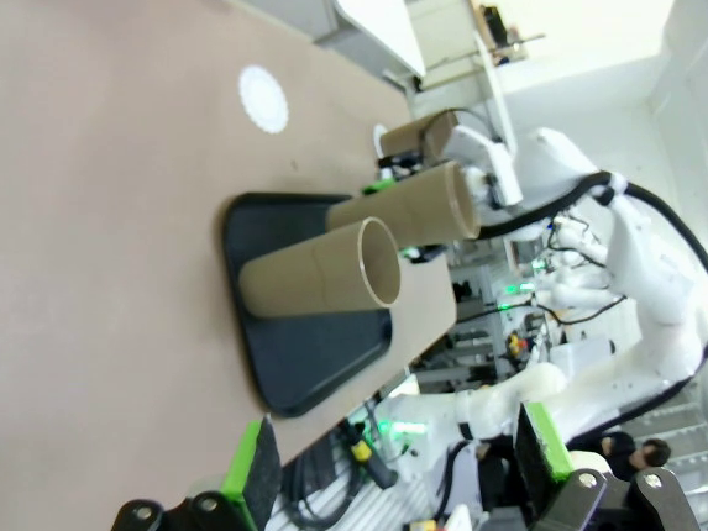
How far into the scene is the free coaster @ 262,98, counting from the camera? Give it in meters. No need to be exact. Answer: 0.57
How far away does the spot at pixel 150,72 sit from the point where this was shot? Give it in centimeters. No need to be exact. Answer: 41
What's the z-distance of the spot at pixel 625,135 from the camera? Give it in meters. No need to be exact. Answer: 4.14
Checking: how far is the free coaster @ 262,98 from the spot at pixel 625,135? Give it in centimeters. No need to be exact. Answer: 486
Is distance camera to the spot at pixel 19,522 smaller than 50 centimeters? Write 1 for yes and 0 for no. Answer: 1
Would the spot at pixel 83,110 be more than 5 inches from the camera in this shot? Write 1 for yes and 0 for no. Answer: 1
